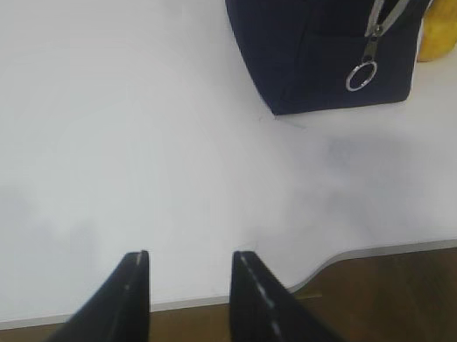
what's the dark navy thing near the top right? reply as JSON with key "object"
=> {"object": "fabric bag or pouch with a zipper"}
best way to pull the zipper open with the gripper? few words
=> pinch the metal ring and pull
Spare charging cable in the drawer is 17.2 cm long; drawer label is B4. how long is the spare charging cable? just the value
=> 17.2 cm
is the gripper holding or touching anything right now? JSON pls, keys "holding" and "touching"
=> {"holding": null, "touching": null}
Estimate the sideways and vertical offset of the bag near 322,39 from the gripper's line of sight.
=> 9.0 cm to the right and 5.3 cm up
